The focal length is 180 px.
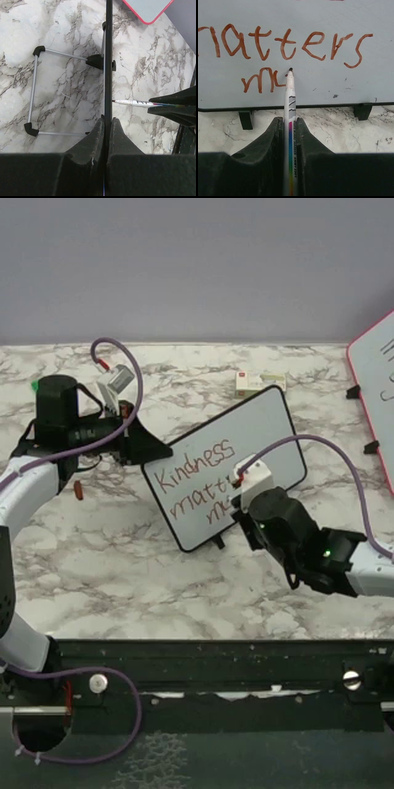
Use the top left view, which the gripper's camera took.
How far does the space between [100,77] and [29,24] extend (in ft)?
0.549

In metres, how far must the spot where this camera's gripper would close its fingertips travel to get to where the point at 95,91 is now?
0.228

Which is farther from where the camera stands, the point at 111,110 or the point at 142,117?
the point at 142,117

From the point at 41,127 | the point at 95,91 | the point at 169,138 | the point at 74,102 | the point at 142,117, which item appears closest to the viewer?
the point at 41,127

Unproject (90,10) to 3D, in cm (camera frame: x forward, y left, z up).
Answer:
(44.0, 1.6, 21.5)

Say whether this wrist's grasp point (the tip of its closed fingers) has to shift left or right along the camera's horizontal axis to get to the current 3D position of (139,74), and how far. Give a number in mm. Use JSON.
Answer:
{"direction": "right", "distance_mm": 103}

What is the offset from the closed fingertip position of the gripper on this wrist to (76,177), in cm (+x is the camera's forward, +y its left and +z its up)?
(-10.4, 1.5, 0.1)

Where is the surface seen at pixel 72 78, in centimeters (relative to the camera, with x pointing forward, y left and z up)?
(35.5, 4.8, 3.9)

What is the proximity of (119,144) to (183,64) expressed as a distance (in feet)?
2.090

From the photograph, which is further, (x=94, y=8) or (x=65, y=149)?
(x=94, y=8)

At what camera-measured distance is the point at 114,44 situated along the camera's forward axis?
451 mm

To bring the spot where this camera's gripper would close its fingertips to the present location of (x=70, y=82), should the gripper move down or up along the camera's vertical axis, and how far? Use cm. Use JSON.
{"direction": "up", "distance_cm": 5.1}

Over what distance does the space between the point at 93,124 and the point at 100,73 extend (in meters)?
0.117

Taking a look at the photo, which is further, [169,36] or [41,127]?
[169,36]

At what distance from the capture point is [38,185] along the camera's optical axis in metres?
0.032

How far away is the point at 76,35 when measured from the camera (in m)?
0.392

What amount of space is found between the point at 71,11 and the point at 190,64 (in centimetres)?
49.4

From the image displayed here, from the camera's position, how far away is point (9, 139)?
26.7cm

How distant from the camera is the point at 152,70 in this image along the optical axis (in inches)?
19.96

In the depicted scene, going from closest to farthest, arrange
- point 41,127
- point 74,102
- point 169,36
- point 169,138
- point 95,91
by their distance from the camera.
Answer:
point 41,127, point 74,102, point 95,91, point 169,138, point 169,36

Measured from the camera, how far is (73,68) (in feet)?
1.185

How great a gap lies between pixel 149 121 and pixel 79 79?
206mm

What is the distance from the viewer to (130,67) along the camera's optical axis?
1.498ft

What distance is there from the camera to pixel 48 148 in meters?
0.291

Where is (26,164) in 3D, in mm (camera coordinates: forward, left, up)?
(35, 13, -12)

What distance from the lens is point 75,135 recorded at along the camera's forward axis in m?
0.321

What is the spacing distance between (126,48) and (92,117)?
0.228 meters
